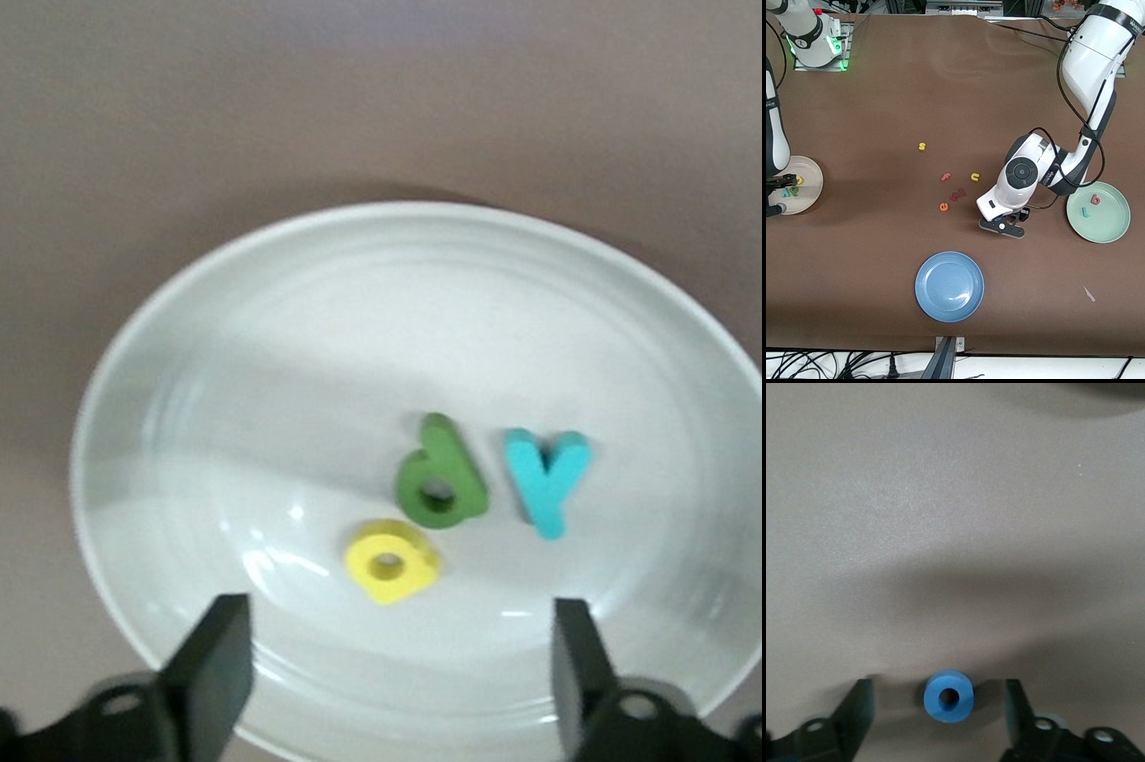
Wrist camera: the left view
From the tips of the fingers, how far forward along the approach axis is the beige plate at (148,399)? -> About 4.0 centimetres along the axis.
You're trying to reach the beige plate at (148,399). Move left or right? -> Left, no doubt.
